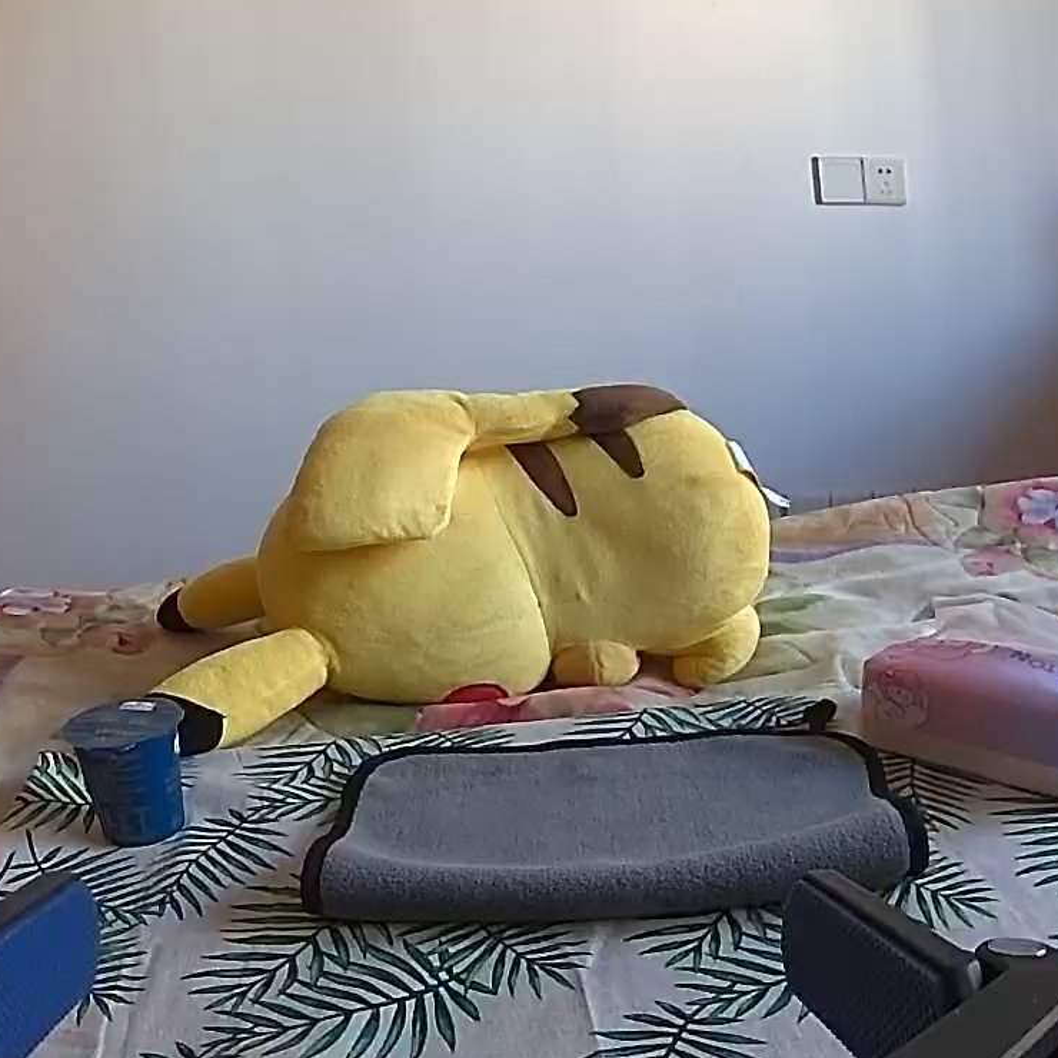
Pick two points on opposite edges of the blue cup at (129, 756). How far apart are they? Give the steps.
Real size ≈ 8.3 cm
Endpoints: (118, 700), (147, 843)
Apparent size = √((147 - 118)² + (843 - 700)²) = 146 px
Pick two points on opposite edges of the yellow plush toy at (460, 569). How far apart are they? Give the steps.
Real size ≈ 21.7 cm
Endpoints: (437, 392), (475, 683)
Apparent size = √((475 - 437)² + (683 - 392)²) = 293 px
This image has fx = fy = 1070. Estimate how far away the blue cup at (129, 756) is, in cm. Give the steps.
Distance from the camera = focal length × real size / apparent size = 1070 × 8.3 / 146 = 60.8 cm
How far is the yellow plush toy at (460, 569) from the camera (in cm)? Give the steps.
Distance from the camera = focal length × real size / apparent size = 1070 × 21.7 / 293 = 79.2 cm
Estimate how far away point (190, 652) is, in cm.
91.5
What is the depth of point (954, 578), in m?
0.933
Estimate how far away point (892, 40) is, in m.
1.561
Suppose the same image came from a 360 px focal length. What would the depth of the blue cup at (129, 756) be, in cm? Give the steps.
Distance from the camera = focal length × real size / apparent size = 360 × 8.3 / 146 = 20.5 cm
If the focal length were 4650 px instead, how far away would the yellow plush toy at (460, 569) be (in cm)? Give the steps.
Distance from the camera = focal length × real size / apparent size = 4650 × 21.7 / 293 = 344.4 cm
